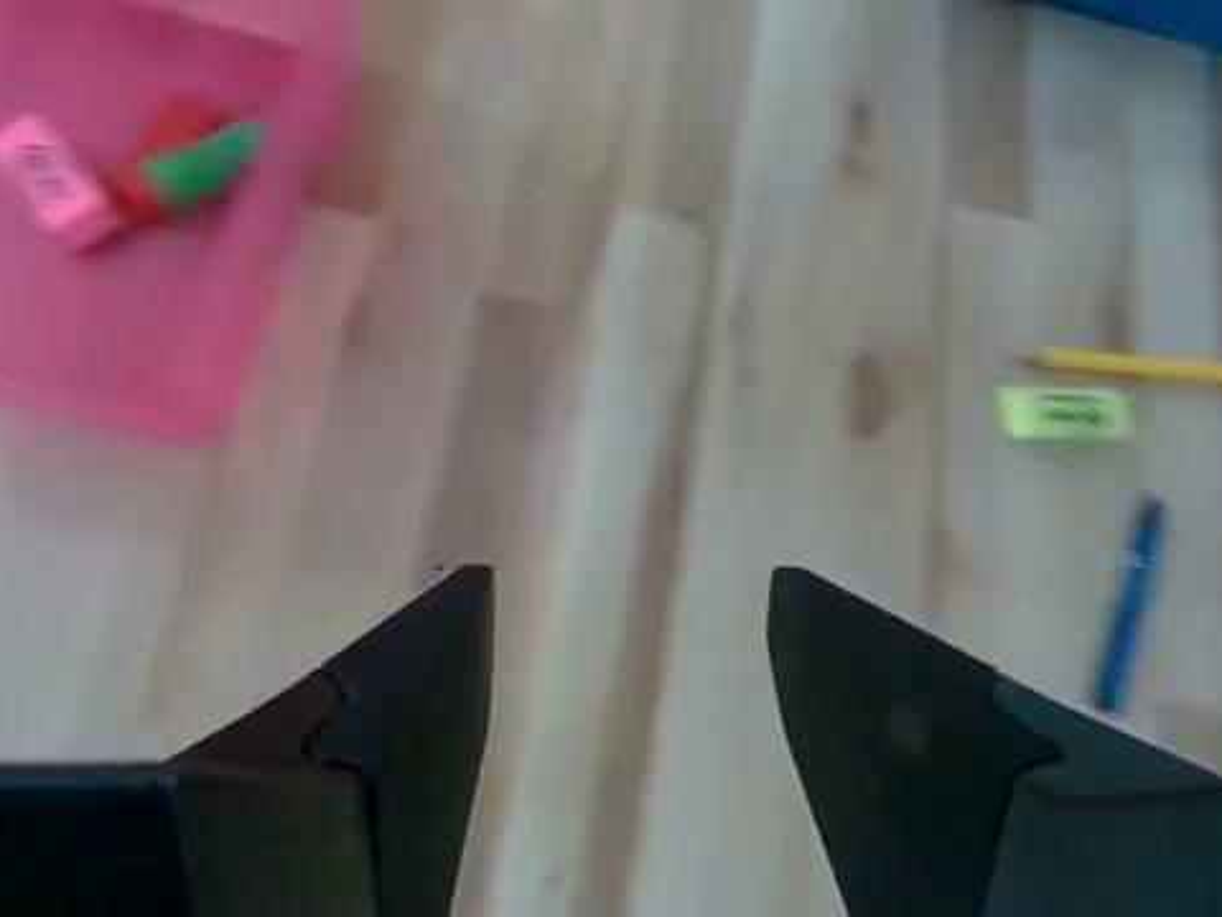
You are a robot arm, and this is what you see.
Which direction, left or right from the camera's perspective, does the small pink block eraser near column 24, row 149 travel if someone pushes it directly toward the blue pen near column 1134, row 597?
right
To place a cup beside the blue pen near column 1134, row 597 on the side away from the small pink block eraser near column 24, row 149, should it go left or right of the blue pen near column 1134, row 597 in the image?
right
Which of the small pink block eraser near column 24, row 149 or the blue pen near column 1134, row 597 would a wiper moving upward from the image's bottom border reach sooner?
the blue pen
